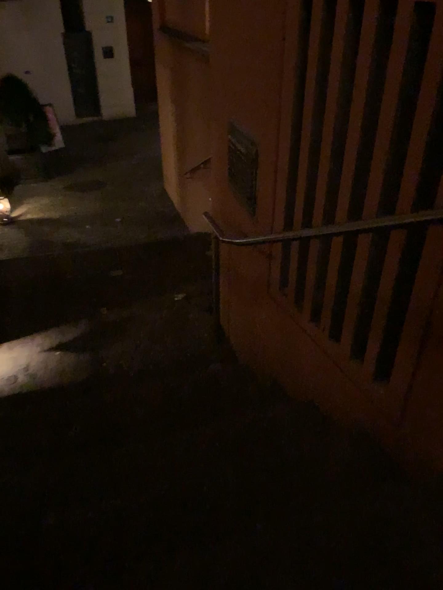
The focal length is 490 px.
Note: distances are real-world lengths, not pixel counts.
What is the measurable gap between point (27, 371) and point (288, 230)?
2015 millimetres

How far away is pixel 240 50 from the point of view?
222cm

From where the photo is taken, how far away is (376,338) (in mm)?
1646

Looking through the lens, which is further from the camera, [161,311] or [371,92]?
[161,311]

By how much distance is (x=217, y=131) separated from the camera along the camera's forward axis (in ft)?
8.73

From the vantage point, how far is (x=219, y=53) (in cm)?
253

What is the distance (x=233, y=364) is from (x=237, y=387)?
446 mm

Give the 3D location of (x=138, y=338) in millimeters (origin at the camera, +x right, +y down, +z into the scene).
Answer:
(-569, 348, 3375)

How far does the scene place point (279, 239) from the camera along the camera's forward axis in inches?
81.0

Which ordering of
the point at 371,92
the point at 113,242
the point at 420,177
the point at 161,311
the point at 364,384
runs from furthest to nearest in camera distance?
the point at 113,242 → the point at 161,311 → the point at 364,384 → the point at 371,92 → the point at 420,177

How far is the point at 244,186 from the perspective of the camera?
2.40 m

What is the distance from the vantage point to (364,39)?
1420 mm

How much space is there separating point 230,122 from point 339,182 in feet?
3.43

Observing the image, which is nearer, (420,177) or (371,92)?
(420,177)

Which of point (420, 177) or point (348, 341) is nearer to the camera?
point (420, 177)

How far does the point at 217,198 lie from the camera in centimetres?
281

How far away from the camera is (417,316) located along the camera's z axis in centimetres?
140

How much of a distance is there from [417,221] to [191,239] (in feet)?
12.1

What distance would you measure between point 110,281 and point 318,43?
287 cm

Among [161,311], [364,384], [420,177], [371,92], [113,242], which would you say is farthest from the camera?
[113,242]

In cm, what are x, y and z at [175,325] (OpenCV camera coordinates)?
(-33, 26, 353)

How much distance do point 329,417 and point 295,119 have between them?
3.83 ft

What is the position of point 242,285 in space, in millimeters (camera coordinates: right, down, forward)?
(117, -15, 2617)
